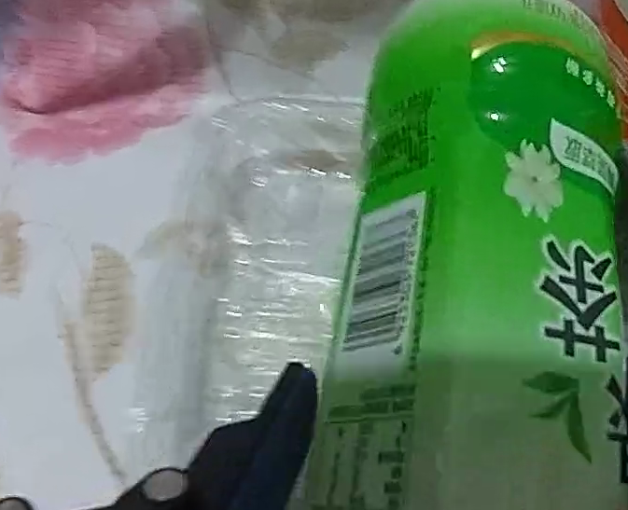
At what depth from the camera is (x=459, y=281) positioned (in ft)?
0.30

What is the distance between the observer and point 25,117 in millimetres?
236

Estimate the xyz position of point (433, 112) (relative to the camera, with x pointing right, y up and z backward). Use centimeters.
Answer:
(2.3, 2.9, -11.2)

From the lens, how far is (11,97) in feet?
0.78

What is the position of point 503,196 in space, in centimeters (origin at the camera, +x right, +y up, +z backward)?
(3.3, 1.0, -9.7)

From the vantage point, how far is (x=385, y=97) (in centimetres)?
12.7

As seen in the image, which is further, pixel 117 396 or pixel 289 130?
pixel 289 130

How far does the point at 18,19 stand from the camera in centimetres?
21.7

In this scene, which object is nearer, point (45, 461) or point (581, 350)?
point (581, 350)

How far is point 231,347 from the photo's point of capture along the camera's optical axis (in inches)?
6.64

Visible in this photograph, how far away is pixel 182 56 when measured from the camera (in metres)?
0.23

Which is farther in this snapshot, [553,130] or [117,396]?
[117,396]

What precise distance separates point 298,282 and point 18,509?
0.374 feet

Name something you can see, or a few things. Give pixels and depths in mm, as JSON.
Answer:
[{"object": "green bottle", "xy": [467, 312], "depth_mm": 89}, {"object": "floral cloth", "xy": [28, 182], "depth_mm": 217}]

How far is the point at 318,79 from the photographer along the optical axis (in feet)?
0.76

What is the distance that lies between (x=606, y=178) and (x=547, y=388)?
0.158 feet

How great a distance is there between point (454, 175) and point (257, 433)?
58mm

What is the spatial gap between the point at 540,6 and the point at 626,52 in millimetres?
51
